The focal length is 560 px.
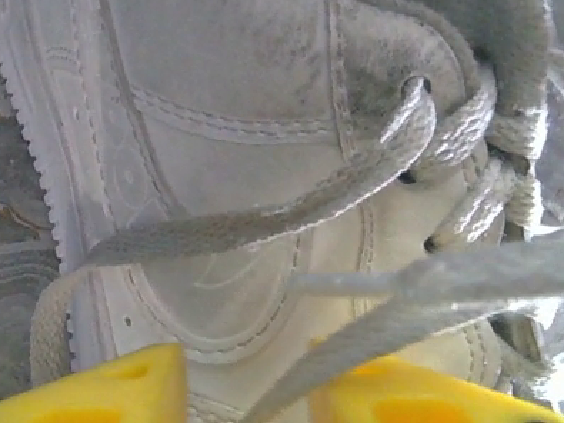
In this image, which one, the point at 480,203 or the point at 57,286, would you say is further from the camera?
the point at 57,286

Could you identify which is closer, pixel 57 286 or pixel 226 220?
pixel 226 220

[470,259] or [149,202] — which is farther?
[149,202]

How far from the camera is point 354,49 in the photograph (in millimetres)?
80

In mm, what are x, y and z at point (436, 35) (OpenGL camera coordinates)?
(23, 26, -83)

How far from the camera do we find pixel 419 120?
7.9 cm

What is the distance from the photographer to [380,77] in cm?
8.0

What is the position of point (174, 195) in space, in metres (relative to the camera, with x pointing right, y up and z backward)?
(-0.018, 0.003, -0.094)

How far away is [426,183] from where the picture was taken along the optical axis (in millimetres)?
89

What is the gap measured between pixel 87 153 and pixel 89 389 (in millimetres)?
47

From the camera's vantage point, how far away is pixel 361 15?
81 millimetres

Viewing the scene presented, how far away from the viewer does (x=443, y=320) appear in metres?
0.070

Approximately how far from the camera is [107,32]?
0.307 ft

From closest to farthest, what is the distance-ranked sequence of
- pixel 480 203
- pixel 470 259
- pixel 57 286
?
pixel 470 259, pixel 480 203, pixel 57 286

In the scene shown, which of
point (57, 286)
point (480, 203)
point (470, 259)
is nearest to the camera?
point (470, 259)

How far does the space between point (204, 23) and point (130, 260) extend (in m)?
0.043

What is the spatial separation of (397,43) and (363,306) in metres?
0.043

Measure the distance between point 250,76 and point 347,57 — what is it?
0.014 metres

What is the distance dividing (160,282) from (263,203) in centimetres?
2.8

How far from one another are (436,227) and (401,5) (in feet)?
0.115

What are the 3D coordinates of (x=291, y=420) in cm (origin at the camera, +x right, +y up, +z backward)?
(0.2, -3.7, -10.4)

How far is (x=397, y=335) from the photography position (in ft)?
0.242

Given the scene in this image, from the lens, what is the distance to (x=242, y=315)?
9.9 centimetres
